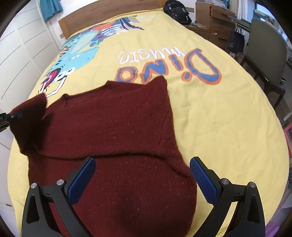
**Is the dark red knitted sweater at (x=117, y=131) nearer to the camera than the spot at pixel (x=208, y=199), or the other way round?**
spot at pixel (x=208, y=199)

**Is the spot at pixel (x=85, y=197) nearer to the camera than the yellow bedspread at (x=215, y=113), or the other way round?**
spot at pixel (x=85, y=197)

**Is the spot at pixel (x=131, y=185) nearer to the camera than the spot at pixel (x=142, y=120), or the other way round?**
spot at pixel (x=131, y=185)

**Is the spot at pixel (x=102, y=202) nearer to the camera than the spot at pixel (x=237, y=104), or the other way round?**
spot at pixel (x=102, y=202)

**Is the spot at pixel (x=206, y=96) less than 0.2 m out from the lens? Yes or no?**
no

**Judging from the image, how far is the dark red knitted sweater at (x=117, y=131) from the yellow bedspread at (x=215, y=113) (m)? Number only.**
0.229

